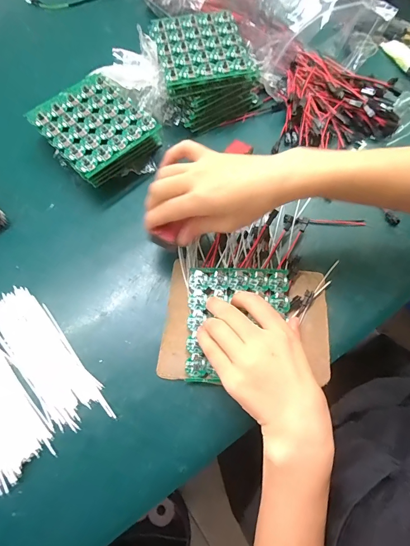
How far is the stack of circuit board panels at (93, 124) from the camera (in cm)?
41.0
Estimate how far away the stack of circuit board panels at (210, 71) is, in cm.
44.6
